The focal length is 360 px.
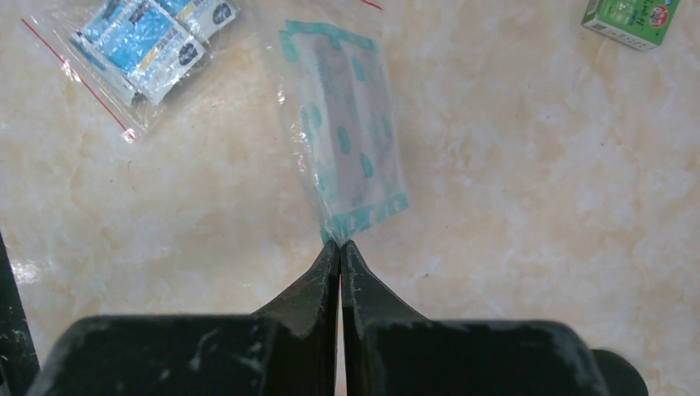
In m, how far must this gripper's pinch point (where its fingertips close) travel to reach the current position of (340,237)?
0.011

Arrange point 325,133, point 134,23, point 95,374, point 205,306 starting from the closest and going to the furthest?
point 95,374 < point 325,133 < point 134,23 < point 205,306

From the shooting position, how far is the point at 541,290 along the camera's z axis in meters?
0.309

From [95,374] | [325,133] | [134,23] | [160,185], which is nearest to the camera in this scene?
[95,374]

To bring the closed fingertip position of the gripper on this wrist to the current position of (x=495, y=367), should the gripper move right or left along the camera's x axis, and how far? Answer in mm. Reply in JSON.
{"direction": "right", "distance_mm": 17}

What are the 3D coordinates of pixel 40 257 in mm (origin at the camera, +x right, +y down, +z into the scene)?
(-222, 41, 253)

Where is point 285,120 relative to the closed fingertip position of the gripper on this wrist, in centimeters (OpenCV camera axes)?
(-4.3, -7.8, 10.8)

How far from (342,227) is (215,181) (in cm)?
15.2

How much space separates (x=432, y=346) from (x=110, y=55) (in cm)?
27.2

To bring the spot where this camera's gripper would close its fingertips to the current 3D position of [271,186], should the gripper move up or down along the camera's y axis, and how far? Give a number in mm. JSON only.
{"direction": "up", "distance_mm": 31}

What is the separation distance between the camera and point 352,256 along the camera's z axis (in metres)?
0.124

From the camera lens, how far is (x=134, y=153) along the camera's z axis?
248 mm

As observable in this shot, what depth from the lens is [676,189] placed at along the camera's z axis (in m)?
0.308

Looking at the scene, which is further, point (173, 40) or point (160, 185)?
point (160, 185)

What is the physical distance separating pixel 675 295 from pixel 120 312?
0.481 m

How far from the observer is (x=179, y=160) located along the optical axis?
0.253m

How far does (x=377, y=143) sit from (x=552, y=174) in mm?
195

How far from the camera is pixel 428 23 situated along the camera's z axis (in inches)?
10.12

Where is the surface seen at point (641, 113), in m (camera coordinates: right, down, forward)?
(0.240, -0.072, 0.291)

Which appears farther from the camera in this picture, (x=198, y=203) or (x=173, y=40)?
(x=198, y=203)

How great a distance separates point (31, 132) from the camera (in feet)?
0.779

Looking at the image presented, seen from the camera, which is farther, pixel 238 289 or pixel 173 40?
pixel 238 289

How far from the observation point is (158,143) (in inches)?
9.80

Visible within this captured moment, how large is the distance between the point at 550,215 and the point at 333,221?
0.235 metres

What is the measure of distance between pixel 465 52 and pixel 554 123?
93 mm

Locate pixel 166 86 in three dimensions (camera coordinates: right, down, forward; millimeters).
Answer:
(-121, -75, 233)

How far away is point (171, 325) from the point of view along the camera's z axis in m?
0.034
